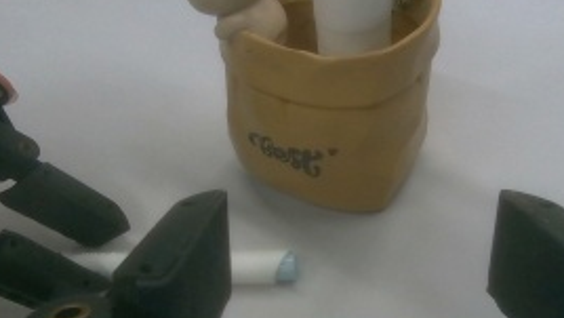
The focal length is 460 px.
> Camera-to-spot at pixel (89,108) range? Give it in centimeters. A rough figure will do.
27
> How distant is the spot at pixel (333,173) from the spot at pixel (196,121)? Give it in centimeters. A rough figure will do.
11
> what is distance of the spot at pixel (562,279) to the camera
Give it in centimeters. A rough figure will do.
7
> How far back from the lens is the spot at pixel (377,123)? Give it in centimeters. A rough figure will do.
15
